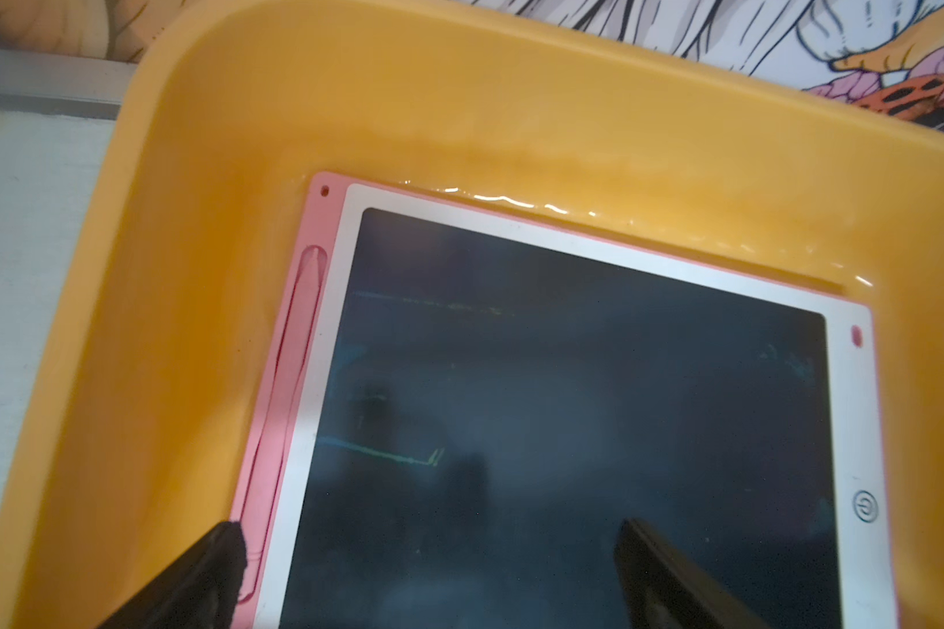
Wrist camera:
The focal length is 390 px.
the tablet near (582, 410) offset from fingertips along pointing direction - 70 millimetres
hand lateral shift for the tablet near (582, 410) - right: 63 millimetres
